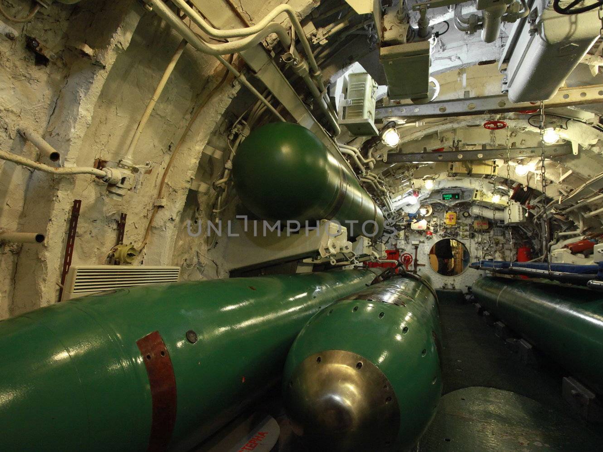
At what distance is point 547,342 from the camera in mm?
3123

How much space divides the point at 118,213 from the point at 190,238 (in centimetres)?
99

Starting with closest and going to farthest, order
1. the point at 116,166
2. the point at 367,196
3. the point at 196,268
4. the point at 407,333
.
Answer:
the point at 407,333, the point at 116,166, the point at 196,268, the point at 367,196

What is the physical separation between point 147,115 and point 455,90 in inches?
207

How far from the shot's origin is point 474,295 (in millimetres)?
7574

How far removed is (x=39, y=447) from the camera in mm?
950

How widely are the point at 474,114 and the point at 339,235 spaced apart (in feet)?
10.1

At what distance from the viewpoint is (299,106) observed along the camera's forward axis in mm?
3744

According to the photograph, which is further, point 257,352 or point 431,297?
point 431,297

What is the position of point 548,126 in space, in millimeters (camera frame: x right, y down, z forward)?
(4555, -1844, 6126)

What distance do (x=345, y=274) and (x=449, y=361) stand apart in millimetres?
1597

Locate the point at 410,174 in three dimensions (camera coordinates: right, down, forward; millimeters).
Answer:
(3183, -1502, 9593)

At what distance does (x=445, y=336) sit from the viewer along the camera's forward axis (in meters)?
5.41

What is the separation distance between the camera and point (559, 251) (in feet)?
23.2

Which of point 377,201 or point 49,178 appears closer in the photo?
point 49,178

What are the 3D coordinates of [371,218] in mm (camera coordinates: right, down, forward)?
(1242, -142, 5831)

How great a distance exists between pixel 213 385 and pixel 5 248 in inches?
57.5

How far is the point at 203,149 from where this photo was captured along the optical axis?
2895 mm

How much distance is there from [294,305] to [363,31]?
10.2 feet

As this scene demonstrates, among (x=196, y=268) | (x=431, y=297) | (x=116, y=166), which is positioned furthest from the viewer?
(x=431, y=297)

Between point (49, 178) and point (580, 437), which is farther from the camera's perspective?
point (580, 437)

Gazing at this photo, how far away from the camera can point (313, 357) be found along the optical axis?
5.13 feet

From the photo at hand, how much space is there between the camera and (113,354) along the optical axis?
121 cm
